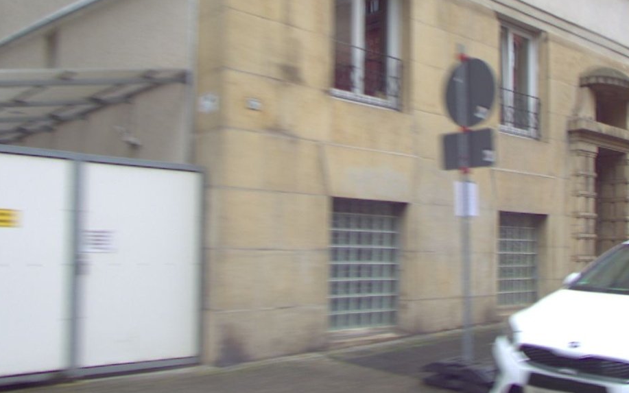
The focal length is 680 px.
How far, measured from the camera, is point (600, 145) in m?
12.2

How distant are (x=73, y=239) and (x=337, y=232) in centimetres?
327

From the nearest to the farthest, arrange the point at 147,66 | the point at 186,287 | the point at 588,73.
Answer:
the point at 186,287, the point at 147,66, the point at 588,73

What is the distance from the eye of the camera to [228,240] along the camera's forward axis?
706 cm

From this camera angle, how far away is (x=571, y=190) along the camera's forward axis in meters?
11.4

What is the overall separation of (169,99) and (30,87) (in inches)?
60.7

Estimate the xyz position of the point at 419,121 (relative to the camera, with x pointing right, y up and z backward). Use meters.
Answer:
(1.40, 0.95, -9.05)

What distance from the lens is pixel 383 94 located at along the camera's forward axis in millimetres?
9119

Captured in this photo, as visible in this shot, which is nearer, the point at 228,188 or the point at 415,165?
the point at 228,188

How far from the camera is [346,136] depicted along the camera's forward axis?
8.24 m

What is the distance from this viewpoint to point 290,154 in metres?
7.63

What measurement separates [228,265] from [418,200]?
3064mm

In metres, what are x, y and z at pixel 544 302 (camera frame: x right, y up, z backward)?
(1.77, -0.79, -5.19)

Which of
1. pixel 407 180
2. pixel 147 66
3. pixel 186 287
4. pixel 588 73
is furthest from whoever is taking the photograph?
pixel 588 73

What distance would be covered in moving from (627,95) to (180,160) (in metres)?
8.83

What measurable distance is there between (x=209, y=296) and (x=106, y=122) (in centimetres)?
373

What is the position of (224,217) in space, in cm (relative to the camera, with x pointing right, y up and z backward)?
(-93, -21, -705)

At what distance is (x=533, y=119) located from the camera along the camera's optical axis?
11356 millimetres

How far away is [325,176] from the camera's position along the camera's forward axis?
795 centimetres

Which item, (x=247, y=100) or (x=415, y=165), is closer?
(x=247, y=100)

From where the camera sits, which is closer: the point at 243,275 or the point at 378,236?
the point at 243,275

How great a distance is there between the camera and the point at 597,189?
13.0m

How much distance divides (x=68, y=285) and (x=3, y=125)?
6.00 meters
